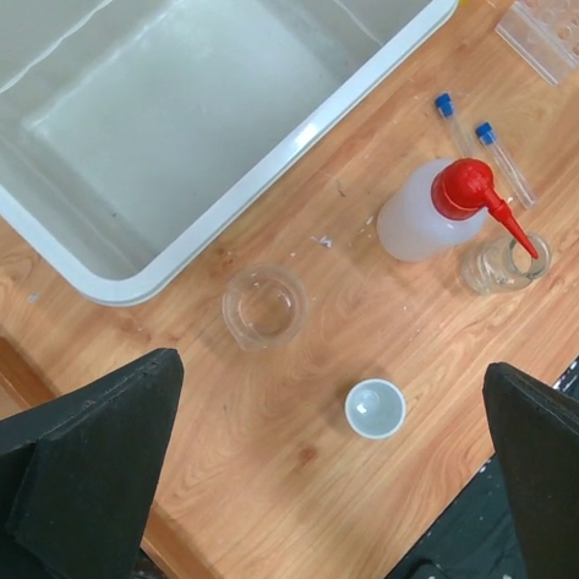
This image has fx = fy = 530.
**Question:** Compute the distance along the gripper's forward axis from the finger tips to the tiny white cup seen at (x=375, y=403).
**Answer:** 119 millimeters

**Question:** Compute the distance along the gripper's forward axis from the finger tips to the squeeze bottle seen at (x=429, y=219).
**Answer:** 176 millimeters

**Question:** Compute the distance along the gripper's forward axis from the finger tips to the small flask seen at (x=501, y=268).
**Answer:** 194 millimeters

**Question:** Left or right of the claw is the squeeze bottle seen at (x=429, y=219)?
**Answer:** Right

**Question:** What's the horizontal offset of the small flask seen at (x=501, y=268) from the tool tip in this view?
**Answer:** Right: 124 millimeters

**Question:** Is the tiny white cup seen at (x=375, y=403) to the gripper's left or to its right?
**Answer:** Right

